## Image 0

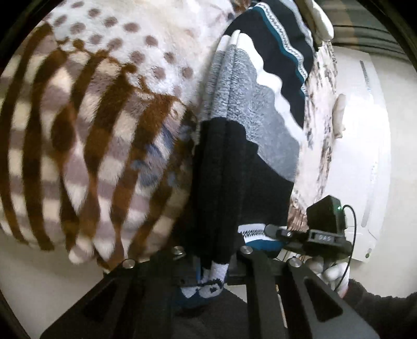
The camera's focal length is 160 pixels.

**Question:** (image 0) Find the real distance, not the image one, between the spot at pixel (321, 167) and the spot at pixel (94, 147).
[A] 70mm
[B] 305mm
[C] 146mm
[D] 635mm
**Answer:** [D] 635mm

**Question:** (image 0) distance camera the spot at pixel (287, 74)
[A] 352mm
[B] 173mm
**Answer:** [B] 173mm

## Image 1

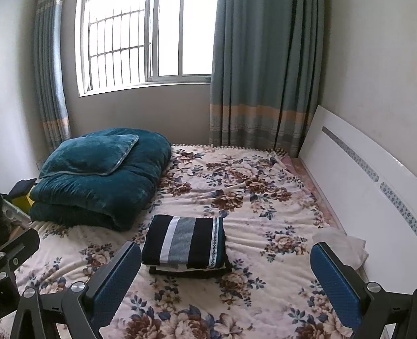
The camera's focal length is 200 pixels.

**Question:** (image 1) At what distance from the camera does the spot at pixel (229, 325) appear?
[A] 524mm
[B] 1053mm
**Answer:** [A] 524mm

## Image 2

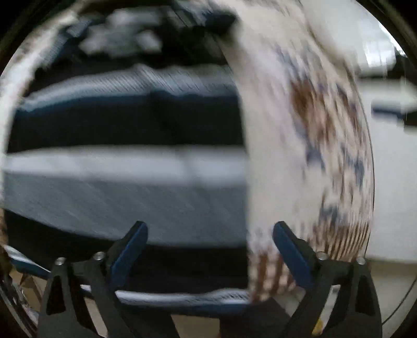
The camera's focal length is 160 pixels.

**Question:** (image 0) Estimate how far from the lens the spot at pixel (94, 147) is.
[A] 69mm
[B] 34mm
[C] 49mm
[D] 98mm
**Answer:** [A] 69mm

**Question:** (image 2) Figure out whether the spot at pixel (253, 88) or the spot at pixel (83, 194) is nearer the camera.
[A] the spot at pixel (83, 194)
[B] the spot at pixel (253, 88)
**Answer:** [A] the spot at pixel (83, 194)

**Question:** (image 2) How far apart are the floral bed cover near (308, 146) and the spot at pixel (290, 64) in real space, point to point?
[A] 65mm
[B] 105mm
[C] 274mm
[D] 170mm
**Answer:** [D] 170mm

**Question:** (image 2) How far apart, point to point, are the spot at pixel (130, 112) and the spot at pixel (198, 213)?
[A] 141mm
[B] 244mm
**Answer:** [A] 141mm

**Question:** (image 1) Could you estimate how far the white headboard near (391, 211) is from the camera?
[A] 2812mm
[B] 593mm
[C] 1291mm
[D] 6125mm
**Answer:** [B] 593mm

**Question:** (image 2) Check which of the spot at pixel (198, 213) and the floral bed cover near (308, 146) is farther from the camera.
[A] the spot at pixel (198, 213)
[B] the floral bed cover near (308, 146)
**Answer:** [B] the floral bed cover near (308, 146)

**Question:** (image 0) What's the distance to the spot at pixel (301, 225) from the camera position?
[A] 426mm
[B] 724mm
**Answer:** [A] 426mm

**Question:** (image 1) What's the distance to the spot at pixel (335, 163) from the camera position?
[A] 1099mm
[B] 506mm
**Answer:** [A] 1099mm

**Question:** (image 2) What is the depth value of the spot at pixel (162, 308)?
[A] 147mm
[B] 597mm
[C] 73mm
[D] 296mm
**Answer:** [A] 147mm

